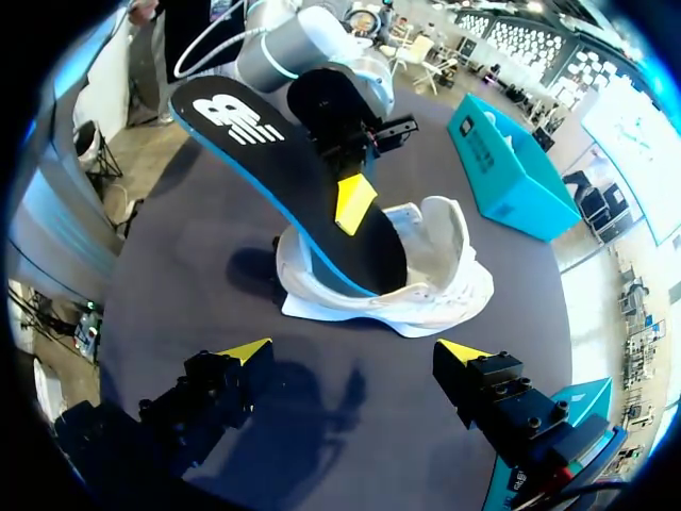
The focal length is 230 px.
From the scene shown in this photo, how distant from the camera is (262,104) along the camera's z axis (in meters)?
0.120

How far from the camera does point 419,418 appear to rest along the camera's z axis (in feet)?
0.750

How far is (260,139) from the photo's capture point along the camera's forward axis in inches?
4.36

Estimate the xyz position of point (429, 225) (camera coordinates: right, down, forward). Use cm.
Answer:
(6.9, -3.4, 20.0)

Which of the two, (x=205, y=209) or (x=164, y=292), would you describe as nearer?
(x=164, y=292)

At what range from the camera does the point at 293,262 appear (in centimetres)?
17.3

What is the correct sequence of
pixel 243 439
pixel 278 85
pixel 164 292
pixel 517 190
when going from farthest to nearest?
pixel 517 190 > pixel 278 85 > pixel 164 292 > pixel 243 439

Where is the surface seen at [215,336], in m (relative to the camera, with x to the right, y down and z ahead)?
(-0.163, 0.088, 0.215)

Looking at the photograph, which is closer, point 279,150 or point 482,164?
point 279,150

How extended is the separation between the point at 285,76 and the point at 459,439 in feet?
1.851

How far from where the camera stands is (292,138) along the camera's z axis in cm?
13.4

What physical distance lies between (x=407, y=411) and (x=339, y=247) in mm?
225

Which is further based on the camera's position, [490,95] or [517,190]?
[490,95]

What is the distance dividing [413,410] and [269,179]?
289 millimetres

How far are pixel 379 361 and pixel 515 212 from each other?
0.406 meters

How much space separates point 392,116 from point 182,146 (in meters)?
0.514

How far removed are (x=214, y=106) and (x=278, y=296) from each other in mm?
212

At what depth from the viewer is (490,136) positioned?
374mm

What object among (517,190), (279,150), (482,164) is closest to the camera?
(279,150)

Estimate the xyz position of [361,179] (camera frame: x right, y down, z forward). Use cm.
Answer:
(0.4, -6.0, 15.5)

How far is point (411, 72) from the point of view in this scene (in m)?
2.876

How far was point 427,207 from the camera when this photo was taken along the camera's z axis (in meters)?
0.192

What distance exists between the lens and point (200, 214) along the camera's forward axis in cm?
26.9
